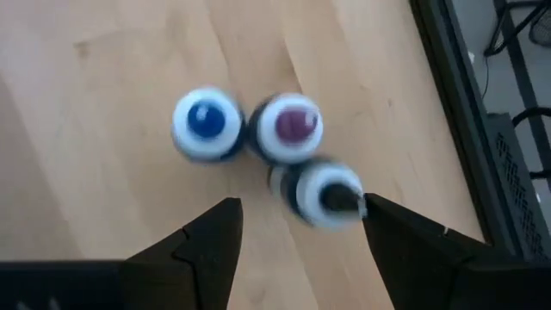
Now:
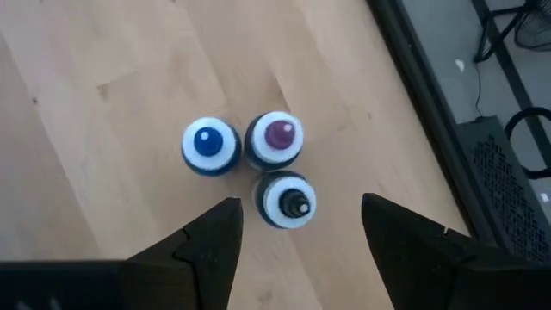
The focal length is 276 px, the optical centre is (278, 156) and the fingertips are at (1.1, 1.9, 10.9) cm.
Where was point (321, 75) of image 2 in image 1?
[340, 51]
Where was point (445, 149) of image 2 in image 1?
[470, 143]
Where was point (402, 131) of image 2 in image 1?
[424, 122]
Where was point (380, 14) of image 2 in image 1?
out of view
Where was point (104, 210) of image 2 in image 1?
[80, 193]
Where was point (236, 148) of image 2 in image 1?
[240, 134]
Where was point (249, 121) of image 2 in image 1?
[255, 101]
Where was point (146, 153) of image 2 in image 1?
[131, 130]
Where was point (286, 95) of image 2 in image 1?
[297, 71]
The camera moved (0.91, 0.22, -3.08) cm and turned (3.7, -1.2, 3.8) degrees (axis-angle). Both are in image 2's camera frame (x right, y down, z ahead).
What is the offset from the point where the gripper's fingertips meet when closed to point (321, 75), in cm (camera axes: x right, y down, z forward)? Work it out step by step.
Same point in image 1: (340, 51)
Lens distortion: small
Without the rotation = (340, 51) rotated by (-3.7, 1.2, -3.8) degrees = (338, 67)
Disparity in x = 338 - 321 = 17 px
Pixels from centre = 338 - 278 = 60 px
Depth = (focal length · move right - pixels from centre · move ahead) / disparity = (276 · 0.91 - 60 · (-3.08)) / 17 = (251.16 - (-184.8)) / 17 = 435.96 / 17 = 25.6 cm
Right of the camera = (x - centre x) · depth / focal length = (321 - 278) · 25.6 / 276 = 4.0 cm
Down from the camera = (y - centre y) · depth / focal length = (75 - 156) · 25.6 / 276 = -7.5 cm
From the fingertips = (right, down, depth) - fingertips = (4.0, -7.5, 25.6) - (1.1, 1.9, 10.9) = (2.9, -9.4, 14.7) cm
Between the fingers? no
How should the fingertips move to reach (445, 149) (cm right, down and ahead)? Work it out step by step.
Same point in image 1: (470, 143)
Lens distortion: small
Without the rotation = (470, 143) rotated by (-3.7, 1.2, -3.8) degrees = (477, 148)
Disparity in x = 477 - 445 = 32 px
Pixels from centre = 477 - 278 = 199 px
Depth = (focal length · move right - pixels from centre · move ahead) / disparity = (276 · 0.91 - 199 · (-3.08)) / 32 = (251.16 - (-612.92)) / 32 = 864.08 / 32 = 27.0 cm
Right of the camera ≈ 16.5 cm
Down from the camera ≈ -0.7 cm
From the fingertips = (right, down, depth) - fingertips = (16.5, -0.7, 27.0) - (1.1, 1.9, 10.9) = (15.4, -2.6, 16.1) cm
Between the fingers? no
